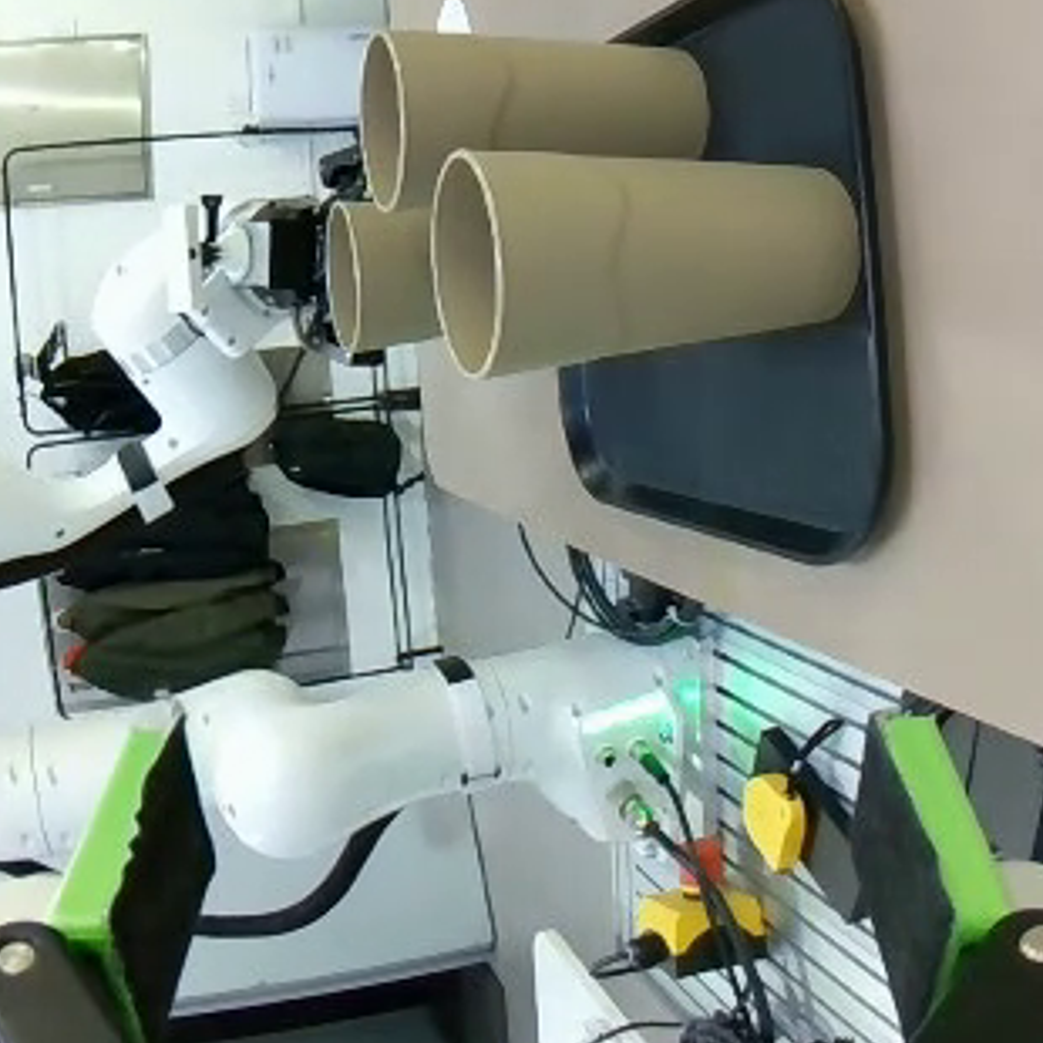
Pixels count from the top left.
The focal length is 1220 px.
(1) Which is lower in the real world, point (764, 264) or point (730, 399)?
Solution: point (730, 399)
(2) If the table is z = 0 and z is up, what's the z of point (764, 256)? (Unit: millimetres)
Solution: ~48 mm
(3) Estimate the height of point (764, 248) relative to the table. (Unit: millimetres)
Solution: ~48 mm
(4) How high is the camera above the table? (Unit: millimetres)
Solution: ~296 mm
